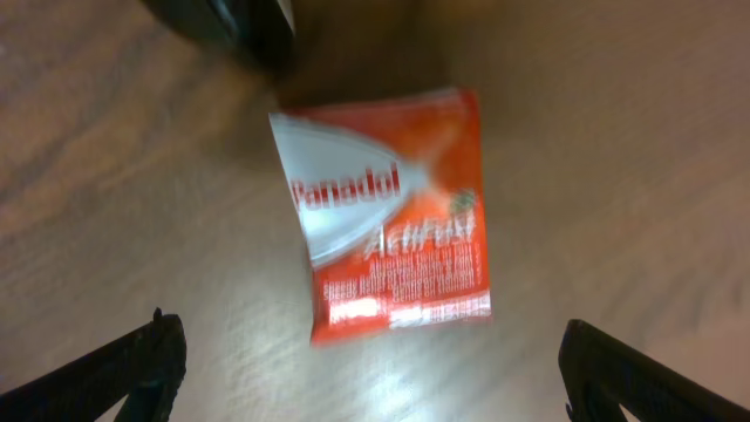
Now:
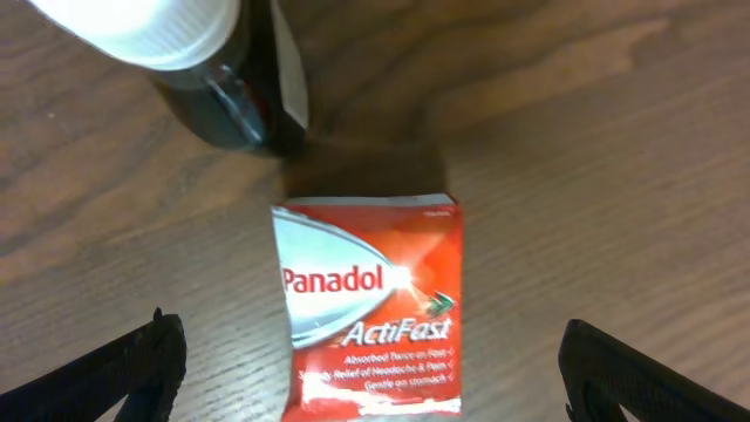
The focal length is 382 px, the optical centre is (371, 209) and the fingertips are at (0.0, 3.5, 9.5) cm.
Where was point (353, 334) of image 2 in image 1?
[374, 242]
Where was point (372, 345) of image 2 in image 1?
[395, 251]
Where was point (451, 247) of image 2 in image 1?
[468, 139]
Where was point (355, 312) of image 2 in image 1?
[374, 218]
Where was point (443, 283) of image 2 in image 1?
[463, 177]
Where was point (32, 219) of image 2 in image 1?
[9, 172]
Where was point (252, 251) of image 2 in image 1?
[252, 178]
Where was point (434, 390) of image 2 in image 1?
[462, 294]
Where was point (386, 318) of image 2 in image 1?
[406, 221]
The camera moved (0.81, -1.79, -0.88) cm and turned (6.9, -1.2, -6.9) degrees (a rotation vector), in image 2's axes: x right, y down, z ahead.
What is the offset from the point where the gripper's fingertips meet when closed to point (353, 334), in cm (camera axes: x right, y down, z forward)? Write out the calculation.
Same point in image 1: (374, 242)
Lens distortion: small
Corrected for the turn = (374, 242) rotated by (-6.9, 1.2, 6.9) degrees = (375, 290)
Disparity in y = 290 - 334 = -44 px
Pixels from centre = 290 - 209 = 81 px
Depth = (focal length × move down - pixels from centre × move ahead) / disparity = (382 × (-1.79) - 81 × (-0.88)) / (-44) = (-683.78 - (-71.28)) / (-44) = -612.5 / (-44) = 13.9 cm
Right of the camera = (x - centre x) × depth / focal length = (353 - 371) × 13.9 / 382 = -0.7 cm
Down from the camera = (y - centre y) × depth / focal length = (334 - 209) × 13.9 / 382 = 4.5 cm
Offset = (right, down, depth) - fingertips = (-0.7, 4.5, 13.9) - (0.0, 3.5, 9.5) = (-0.7, 1.0, 4.4) cm
Would the fingertips close on that exact spot? no
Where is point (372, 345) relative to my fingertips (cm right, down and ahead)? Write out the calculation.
Same point in image 1: (395, 251)
Lens distortion: small
Corrected for the turn = (395, 251) rotated by (-6.9, 1.2, 6.9) degrees = (395, 302)
Disparity in y = 302 - 345 = -43 px
Pixels from centre = 302 - 209 = 93 px
Depth = (focal length × move down - pixels from centre × move ahead) / disparity = (382 × (-1.79) - 93 × (-0.88)) / (-43) = (-683.78 - (-81.84)) / (-43) = -601.94 / (-43) = 14.0 cm
Right of the camera = (x - centre x) × depth / focal length = (372 - 371) × 14.0 / 382 = 0.0 cm
Down from the camera = (y - centre y) × depth / focal length = (345 - 209) × 14.0 / 382 = 5.0 cm
Offset = (right, down, depth) - fingertips = (0.0, 5.0, 14.0) - (0.0, 3.5, 9.5) = (0.0, 1.5, 4.5) cm
Would the fingertips close on that exact spot? no
